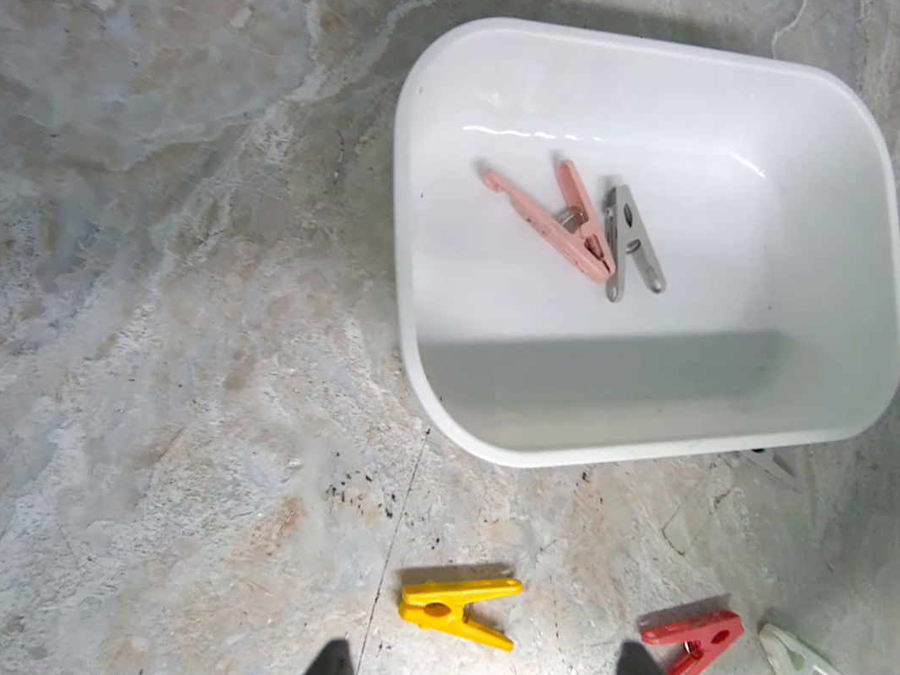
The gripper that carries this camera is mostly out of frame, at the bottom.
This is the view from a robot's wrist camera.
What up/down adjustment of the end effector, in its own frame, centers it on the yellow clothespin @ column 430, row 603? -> 12.8 cm down
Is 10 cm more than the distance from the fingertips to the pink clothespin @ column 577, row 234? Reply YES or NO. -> NO
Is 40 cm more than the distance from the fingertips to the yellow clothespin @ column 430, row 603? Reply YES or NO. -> YES
